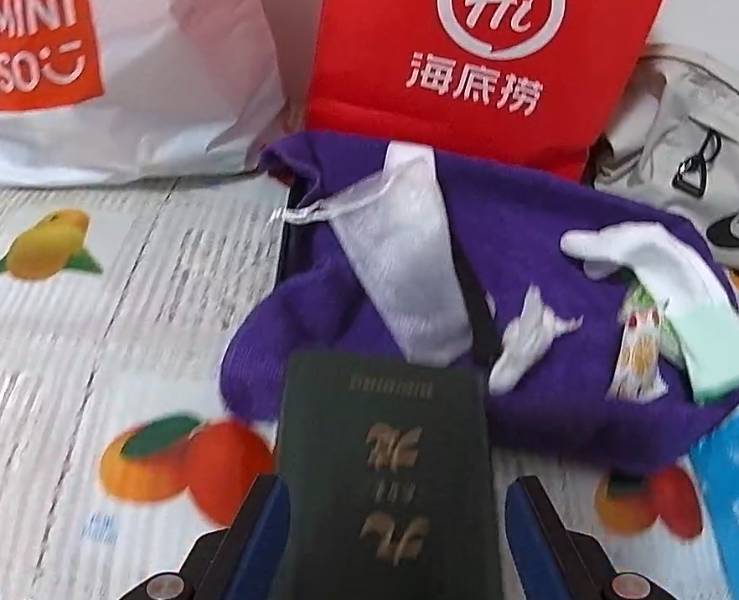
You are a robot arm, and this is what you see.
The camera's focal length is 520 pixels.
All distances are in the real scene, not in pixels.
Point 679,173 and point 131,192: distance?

Roughly 43.5 cm.

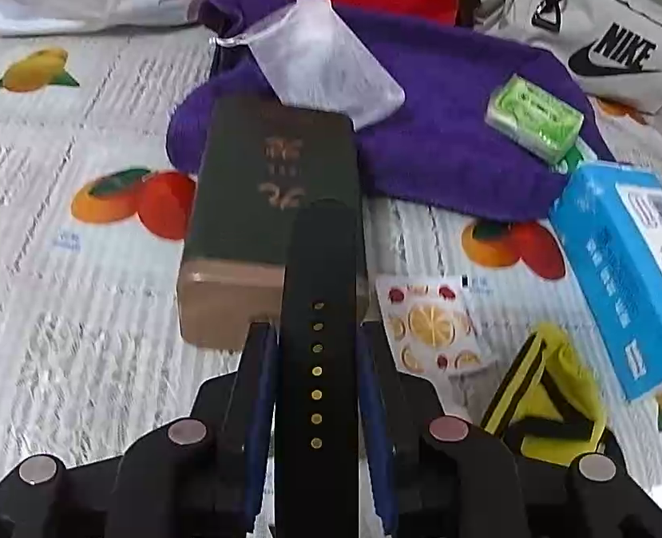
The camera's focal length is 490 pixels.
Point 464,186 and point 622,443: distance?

Roughly 19.5 cm.

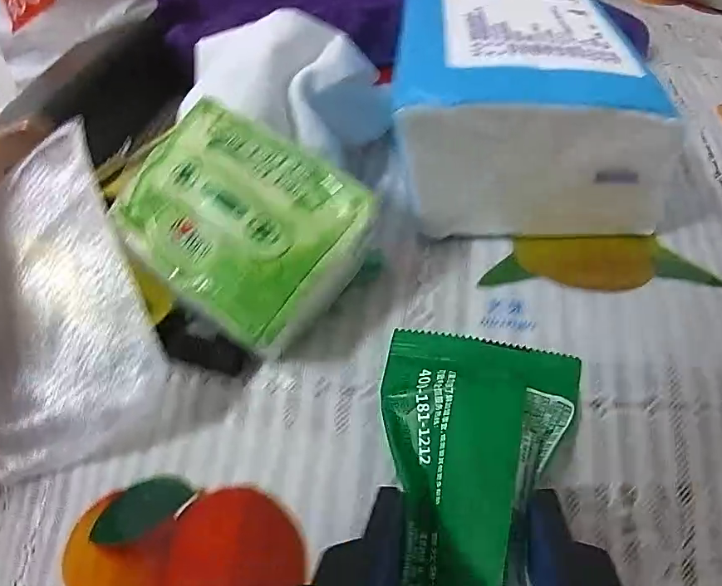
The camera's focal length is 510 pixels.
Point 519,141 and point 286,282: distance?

Roughly 7.9 cm.

